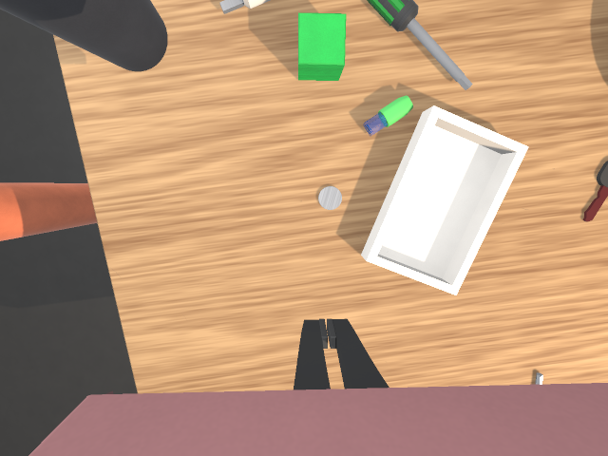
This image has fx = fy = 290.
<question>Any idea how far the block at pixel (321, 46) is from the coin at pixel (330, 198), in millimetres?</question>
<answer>~110 millimetres</answer>
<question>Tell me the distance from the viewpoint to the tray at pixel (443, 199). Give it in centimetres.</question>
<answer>Its depth is about 24.4 centimetres.</answer>
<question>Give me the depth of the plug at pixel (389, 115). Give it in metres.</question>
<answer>0.224 metres, roughly.</answer>
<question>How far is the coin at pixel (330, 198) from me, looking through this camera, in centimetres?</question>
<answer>Maybe 24.3 centimetres.</answer>
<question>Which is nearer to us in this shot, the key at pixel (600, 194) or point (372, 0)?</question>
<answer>Point (372, 0) is nearer the lens.</answer>
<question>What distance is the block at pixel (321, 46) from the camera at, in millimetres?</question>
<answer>About 197 millimetres from the camera.</answer>
